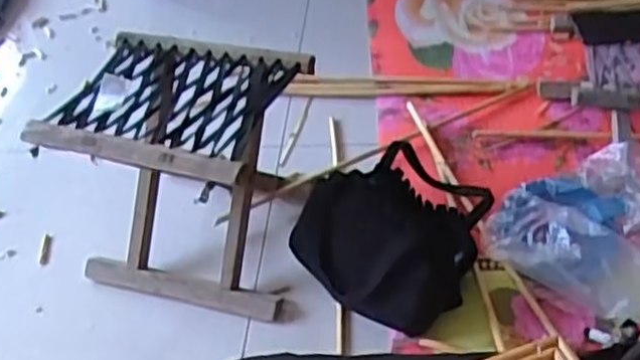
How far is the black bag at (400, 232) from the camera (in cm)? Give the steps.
Opposite edges: (310, 192), (469, 270)
Real span: about 22.5 cm
Span in pixels = sqrt((469 - 310)^2 + (270 - 192)^2) = 177 px
Focal length: about 730 px
Distance from the camera = focal length * real span / span in pixels = 730 * 22.5 / 177 = 92.8 cm
